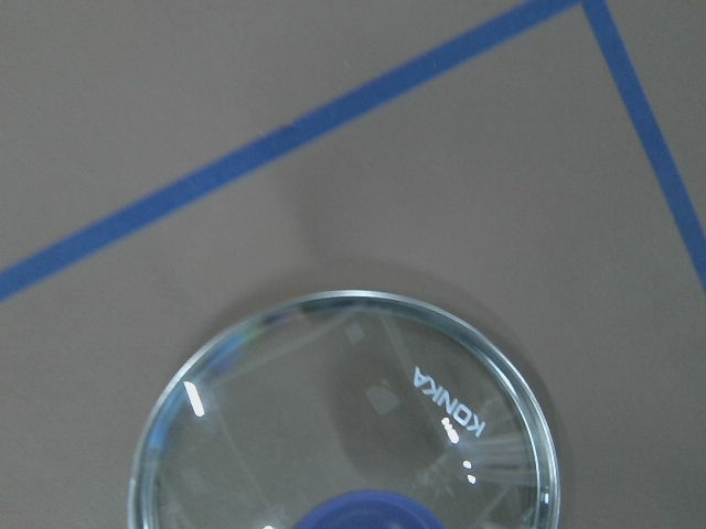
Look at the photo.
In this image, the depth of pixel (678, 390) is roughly 22.2 centimetres.
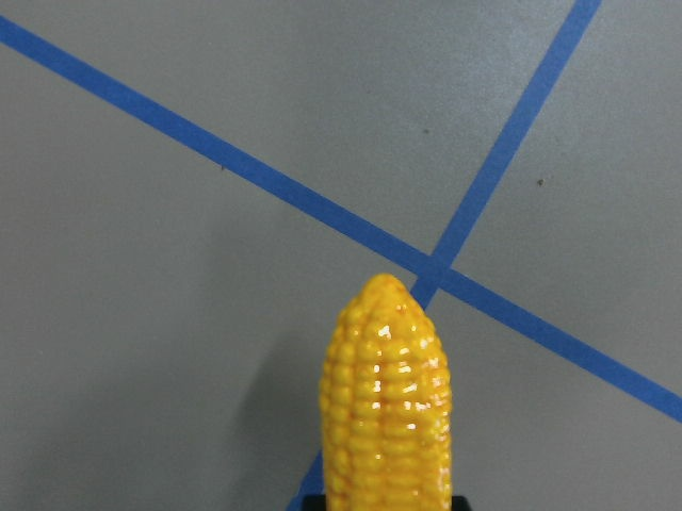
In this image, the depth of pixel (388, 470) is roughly 11.8 centimetres.
